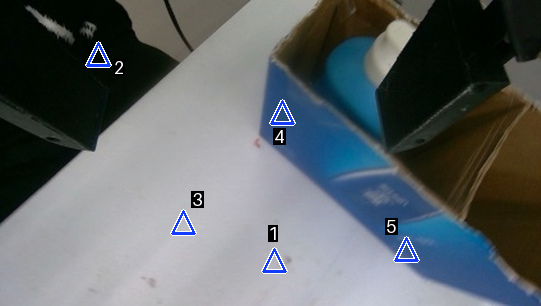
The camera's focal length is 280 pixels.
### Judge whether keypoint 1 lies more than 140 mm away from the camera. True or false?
True

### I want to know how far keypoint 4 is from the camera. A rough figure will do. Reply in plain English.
The camera is 227 mm from keypoint 4.

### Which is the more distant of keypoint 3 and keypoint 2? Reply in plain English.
The more distant is keypoint 2.

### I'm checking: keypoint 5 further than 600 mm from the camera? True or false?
False

